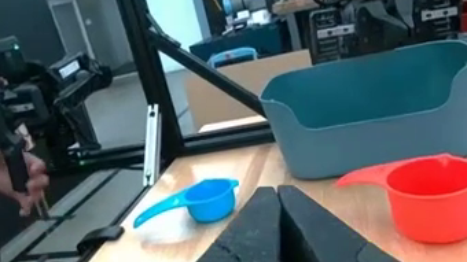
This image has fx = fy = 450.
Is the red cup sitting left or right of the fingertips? Right.
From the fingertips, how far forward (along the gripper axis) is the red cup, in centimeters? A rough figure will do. 30cm.
